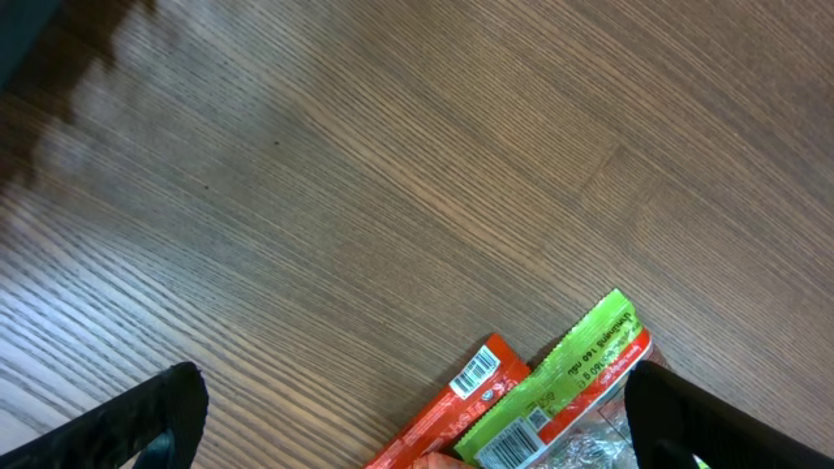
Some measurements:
(1) How far does the TCP still need to travel forward to reach the level of the red packet at pixel x=497, y=370? Roughly is fine. Don't use digits.
Solution: Thirteen centimetres
(2) How far does the TCP still need to travel forward to reach the level of the green packet at pixel x=511, y=438? Roughly is fine. Don't use digits.
Solution: Eleven centimetres
(3) How much up or down, in tool terms, separates the jaws' aim from the green packet at pixel x=511, y=438? Roughly is fine. Don't use digits.
Solution: Sixteen centimetres down
(4) how much to nudge the hand left or right for the red packet at pixel x=497, y=370
Roughly is fine. Don't use digits.
Solution: Five centimetres to the right
(5) Does the green packet at pixel x=511, y=438 sit on the left-hand side of the gripper in this picture?
Solution: Nope
